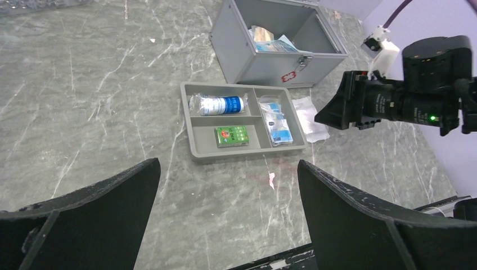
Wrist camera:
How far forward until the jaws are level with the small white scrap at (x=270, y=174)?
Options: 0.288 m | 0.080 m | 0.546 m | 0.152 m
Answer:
0.152 m
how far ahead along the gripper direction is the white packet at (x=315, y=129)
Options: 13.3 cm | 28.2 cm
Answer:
28.2 cm
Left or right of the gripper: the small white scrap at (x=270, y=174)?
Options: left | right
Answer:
right
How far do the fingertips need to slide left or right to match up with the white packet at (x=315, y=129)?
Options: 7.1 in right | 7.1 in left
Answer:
7.1 in right
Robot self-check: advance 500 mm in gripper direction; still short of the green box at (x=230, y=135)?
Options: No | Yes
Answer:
No
